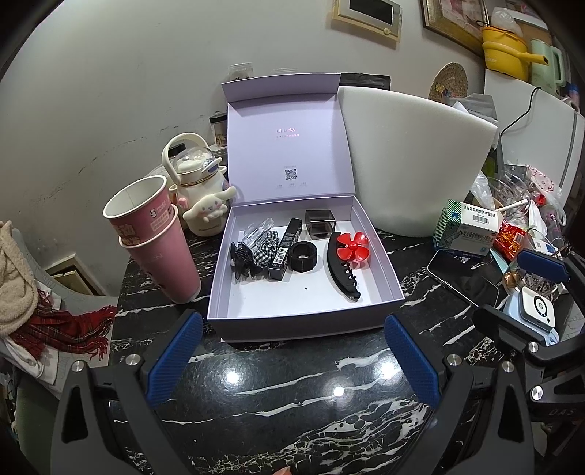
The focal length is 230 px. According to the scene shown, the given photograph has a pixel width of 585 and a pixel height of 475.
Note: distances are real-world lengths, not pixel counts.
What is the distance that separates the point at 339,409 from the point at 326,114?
46.8 centimetres

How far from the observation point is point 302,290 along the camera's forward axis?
0.310m

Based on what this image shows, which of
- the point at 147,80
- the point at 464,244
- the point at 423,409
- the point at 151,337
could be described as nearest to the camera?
the point at 423,409

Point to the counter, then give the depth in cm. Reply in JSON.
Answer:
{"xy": [293, 402], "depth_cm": 20.2}

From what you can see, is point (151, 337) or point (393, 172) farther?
point (393, 172)

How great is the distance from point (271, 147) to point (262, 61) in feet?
0.967

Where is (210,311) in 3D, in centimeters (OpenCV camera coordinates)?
(-9.1, 7.2, 23.4)

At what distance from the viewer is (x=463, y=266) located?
30.3 cm

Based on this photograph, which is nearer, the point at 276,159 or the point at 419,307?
the point at 419,307

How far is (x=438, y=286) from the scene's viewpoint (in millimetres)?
292

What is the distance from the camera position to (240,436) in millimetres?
172

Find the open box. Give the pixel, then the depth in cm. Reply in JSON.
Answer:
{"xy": [219, 278], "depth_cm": 28.4}

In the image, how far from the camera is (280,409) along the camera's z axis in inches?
7.73

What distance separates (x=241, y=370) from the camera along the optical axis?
233 mm

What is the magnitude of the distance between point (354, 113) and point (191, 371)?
0.477 meters

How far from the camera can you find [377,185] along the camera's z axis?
36.0cm

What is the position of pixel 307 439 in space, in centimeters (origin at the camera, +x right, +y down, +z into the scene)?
(1.7, 19.9, 16.9)

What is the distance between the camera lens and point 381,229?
0.393m

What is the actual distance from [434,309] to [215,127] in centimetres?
58.9
